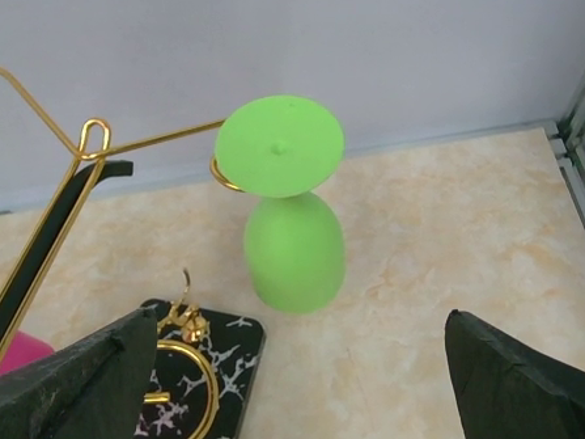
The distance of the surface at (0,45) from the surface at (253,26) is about 231 mm.
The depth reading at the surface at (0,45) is 485 mm.
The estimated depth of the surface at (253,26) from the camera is 492 mm.
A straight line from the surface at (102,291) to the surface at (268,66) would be 309 mm long.
